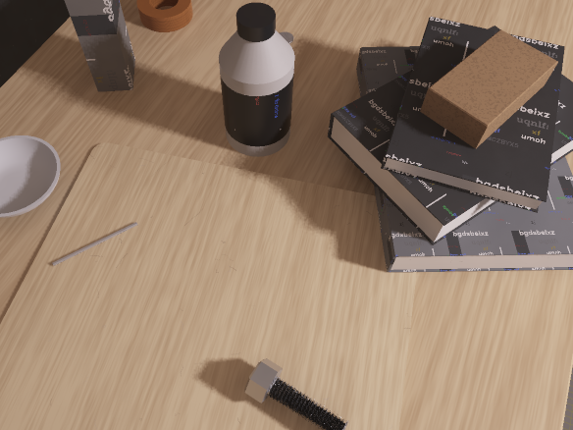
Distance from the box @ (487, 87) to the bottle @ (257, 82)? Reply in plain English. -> Estimated: 17.5 centimeters.
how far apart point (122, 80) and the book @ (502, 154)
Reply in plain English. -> Straight line: 35.9 centimeters.
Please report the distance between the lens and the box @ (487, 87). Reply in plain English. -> 41.0 centimeters.
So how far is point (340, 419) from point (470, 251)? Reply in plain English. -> Close to 16.3 centimeters.
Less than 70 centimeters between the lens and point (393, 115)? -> yes
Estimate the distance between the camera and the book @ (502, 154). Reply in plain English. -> Looks like 41.0 centimeters.
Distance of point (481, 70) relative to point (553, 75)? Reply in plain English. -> That's roughly 8.2 centimeters.
